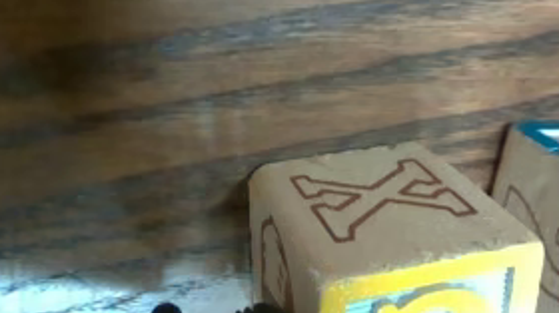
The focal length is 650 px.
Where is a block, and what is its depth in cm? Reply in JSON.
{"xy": [398, 264], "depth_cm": 7.8}
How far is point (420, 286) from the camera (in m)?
0.078
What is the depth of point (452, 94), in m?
0.104
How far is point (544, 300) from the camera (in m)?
0.098
